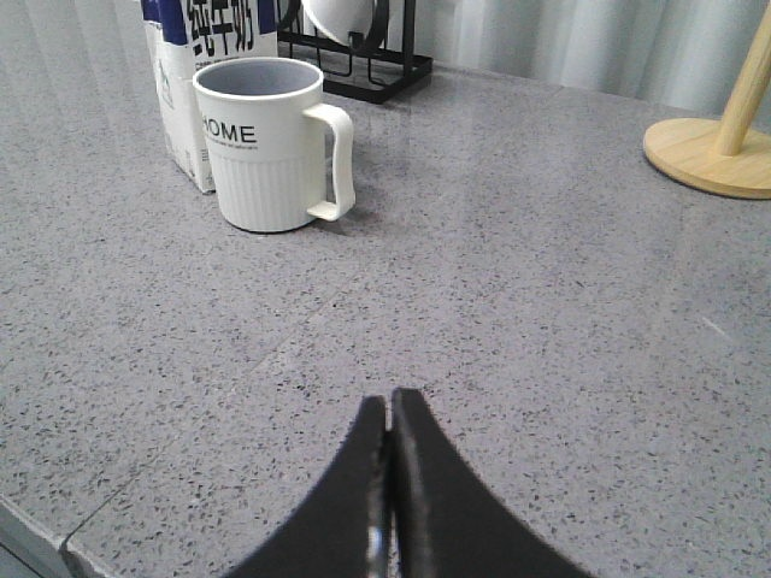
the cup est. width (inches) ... 3.6
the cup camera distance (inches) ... 13.4
